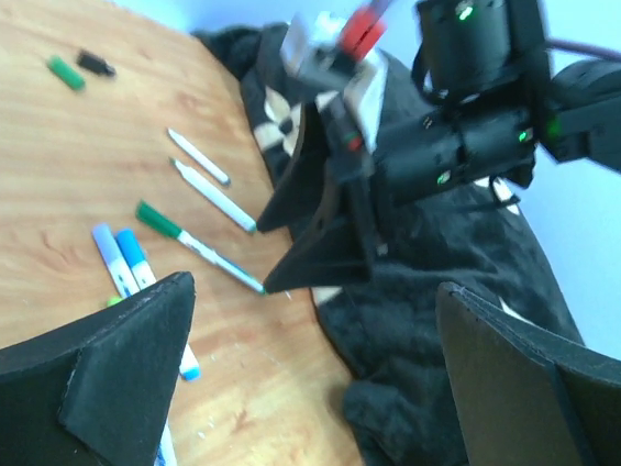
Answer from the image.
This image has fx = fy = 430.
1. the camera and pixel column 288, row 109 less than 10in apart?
nope
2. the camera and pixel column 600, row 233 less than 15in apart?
nope
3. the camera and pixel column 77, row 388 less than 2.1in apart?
nope
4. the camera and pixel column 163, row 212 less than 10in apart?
nope
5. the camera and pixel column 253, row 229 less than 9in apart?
nope
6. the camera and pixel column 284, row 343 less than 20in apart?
yep
